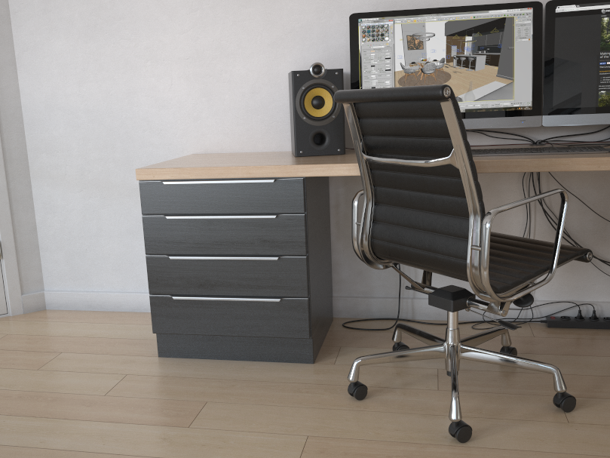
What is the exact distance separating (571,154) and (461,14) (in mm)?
699

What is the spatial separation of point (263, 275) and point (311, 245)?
20cm

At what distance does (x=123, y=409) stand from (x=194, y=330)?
44 centimetres

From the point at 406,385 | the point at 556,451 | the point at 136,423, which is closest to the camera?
the point at 556,451

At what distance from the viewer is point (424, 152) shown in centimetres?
192

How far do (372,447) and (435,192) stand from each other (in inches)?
29.5

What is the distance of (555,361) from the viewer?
8.02 feet

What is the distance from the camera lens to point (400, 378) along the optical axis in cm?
235

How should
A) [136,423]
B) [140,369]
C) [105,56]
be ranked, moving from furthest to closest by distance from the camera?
[105,56]
[140,369]
[136,423]

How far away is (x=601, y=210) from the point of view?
2.73 meters

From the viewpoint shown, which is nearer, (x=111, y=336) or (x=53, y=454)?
(x=53, y=454)

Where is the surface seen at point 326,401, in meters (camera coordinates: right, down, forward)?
(0.07, 0.56, 2.18)

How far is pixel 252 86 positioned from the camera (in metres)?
2.89

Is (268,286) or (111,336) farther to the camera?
(111,336)

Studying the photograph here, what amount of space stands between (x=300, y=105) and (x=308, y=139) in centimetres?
13

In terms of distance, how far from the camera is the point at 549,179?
274 cm

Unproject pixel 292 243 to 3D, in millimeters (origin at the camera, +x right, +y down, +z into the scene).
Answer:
(-46, 51, 2374)

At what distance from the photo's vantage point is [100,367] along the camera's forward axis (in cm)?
253

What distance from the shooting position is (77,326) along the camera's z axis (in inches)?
119

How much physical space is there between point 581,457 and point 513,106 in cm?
132

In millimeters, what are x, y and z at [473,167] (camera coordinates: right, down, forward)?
(446, -163, 1789)

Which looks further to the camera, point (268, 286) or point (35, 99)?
point (35, 99)

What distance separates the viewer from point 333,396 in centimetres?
222
